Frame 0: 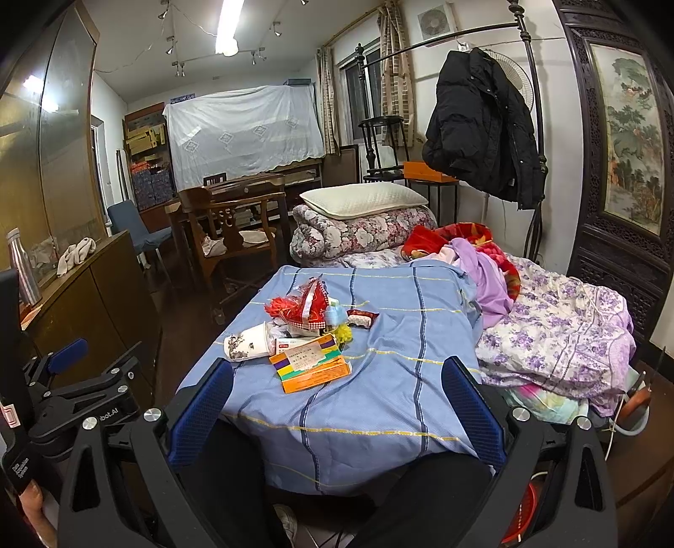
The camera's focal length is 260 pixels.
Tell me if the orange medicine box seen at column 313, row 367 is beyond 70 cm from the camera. No.
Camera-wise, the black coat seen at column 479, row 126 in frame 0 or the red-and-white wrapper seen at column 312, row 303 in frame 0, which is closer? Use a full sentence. Between the black coat seen at column 479, row 126 in frame 0 and the red-and-white wrapper seen at column 312, row 303 in frame 0, the one closer to the camera is the red-and-white wrapper.
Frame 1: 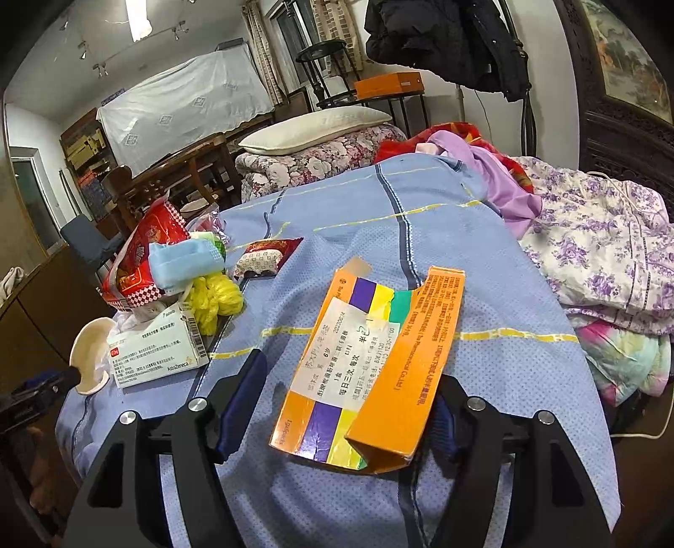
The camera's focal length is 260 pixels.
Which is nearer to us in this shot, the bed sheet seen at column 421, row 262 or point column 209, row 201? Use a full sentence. Of the bed sheet seen at column 421, row 262 and point column 209, row 201, the camera is closer to the bed sheet seen at column 421, row 262.
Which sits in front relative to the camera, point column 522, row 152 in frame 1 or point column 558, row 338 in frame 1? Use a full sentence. Checking point column 522, row 152 in frame 1 against point column 558, row 338 in frame 1, the one with less depth is point column 558, row 338 in frame 1.
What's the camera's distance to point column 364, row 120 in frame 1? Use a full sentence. The estimated depth of point column 364, row 120 in frame 1 from the camera is 106.0 cm.
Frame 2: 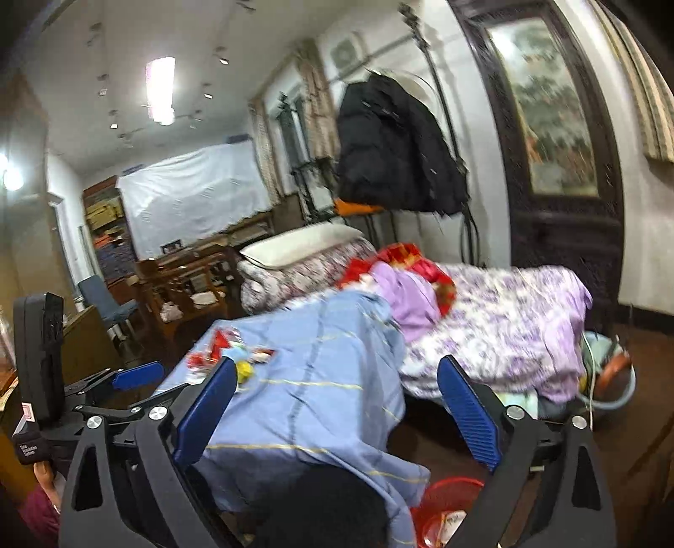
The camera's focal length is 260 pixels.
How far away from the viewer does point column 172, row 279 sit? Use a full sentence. Point column 172, row 279 appears at a camera distance of 116.4 cm.
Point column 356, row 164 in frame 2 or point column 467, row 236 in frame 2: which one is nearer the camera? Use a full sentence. Of point column 356, row 164 in frame 2 and point column 467, row 236 in frame 2, the one in front from the camera's view is point column 356, row 164 in frame 2.
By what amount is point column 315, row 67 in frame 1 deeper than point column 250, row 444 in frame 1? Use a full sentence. Seen from the camera, point column 315, row 67 in frame 1 lies further off than point column 250, row 444 in frame 1 by about 132.2 cm.
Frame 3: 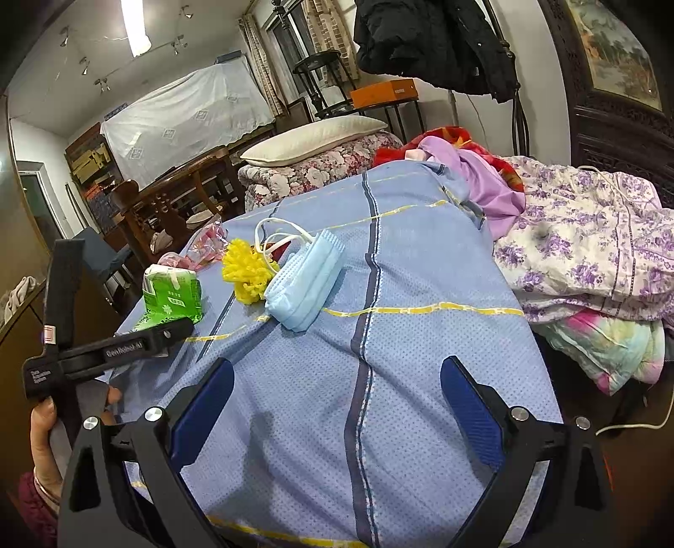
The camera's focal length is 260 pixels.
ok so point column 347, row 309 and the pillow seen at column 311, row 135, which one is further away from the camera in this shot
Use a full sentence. For point column 347, row 309 versus the pillow seen at column 311, row 135, the deeper object is the pillow seen at column 311, row 135.
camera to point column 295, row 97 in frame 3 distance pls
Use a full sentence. The distance from the camera to point column 295, row 97 in frame 3 comes out to 228.0 cm.
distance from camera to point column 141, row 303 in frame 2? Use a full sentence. The picture puts point column 141, row 303 in frame 2 at a depth of 154.2 cm.
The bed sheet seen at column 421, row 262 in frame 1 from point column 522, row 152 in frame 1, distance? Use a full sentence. The segment joining the bed sheet seen at column 421, row 262 in frame 1 and point column 522, row 152 in frame 1 has a length of 102.7 cm.
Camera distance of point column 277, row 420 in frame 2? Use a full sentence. The camera is separated from point column 277, row 420 in frame 2 by 36.0 cm.
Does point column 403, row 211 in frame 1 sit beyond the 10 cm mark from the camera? Yes.
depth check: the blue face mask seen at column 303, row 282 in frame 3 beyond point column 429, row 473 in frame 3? Yes.
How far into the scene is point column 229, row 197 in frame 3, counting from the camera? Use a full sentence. Point column 229, row 197 in frame 3 appears at a camera distance of 235.1 cm.
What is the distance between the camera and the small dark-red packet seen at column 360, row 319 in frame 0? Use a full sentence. Seen from the camera, the small dark-red packet seen at column 360, row 319 in frame 0 lies at a depth of 48.2 cm.
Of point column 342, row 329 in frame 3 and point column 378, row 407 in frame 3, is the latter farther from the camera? No.
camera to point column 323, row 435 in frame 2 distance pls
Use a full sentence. The picture puts point column 323, row 435 in frame 2 at a depth of 31.8 cm.
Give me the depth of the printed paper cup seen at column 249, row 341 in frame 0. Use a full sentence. The printed paper cup seen at column 249, row 341 in frame 0 has a depth from the camera of 42.0 cm.
